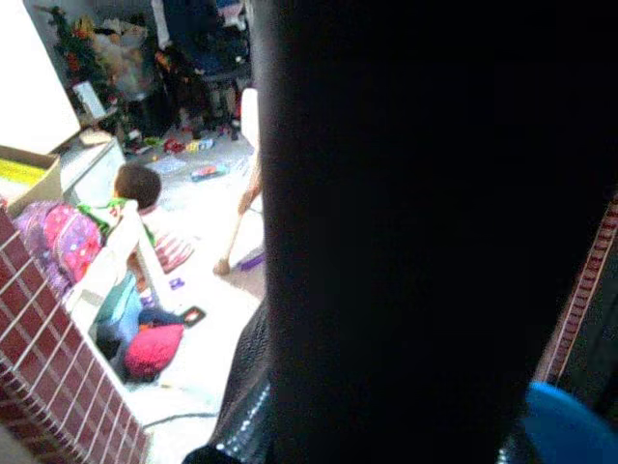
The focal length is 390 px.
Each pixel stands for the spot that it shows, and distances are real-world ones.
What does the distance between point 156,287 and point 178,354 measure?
227 mm

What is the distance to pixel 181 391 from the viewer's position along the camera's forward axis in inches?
41.53

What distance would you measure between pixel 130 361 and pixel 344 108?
1205 mm

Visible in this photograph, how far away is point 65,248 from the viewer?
32.36 inches

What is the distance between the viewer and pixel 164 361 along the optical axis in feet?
3.66

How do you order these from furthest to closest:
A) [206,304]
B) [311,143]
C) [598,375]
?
[206,304], [598,375], [311,143]

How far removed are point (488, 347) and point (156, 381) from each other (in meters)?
1.20

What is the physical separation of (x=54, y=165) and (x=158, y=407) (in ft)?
2.26

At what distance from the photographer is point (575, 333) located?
663 millimetres

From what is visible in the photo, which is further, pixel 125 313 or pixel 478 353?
pixel 125 313

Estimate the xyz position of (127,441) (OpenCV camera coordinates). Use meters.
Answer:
(-0.396, 0.465, 0.845)

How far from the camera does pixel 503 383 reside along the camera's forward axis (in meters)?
0.06

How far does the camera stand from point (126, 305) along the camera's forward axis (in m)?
1.16

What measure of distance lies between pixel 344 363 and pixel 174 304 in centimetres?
136.4

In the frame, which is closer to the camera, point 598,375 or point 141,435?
point 598,375

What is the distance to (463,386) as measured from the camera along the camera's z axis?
0.06 metres

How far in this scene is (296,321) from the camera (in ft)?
0.21

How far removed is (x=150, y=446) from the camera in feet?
3.07

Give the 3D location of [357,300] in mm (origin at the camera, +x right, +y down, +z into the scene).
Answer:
(7, 11, 60)

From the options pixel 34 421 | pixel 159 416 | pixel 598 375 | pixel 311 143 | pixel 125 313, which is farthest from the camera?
pixel 125 313

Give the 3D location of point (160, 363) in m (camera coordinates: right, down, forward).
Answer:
(-0.423, 0.388, 1.103)

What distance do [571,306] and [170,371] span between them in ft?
3.27

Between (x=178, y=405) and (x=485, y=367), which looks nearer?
(x=485, y=367)
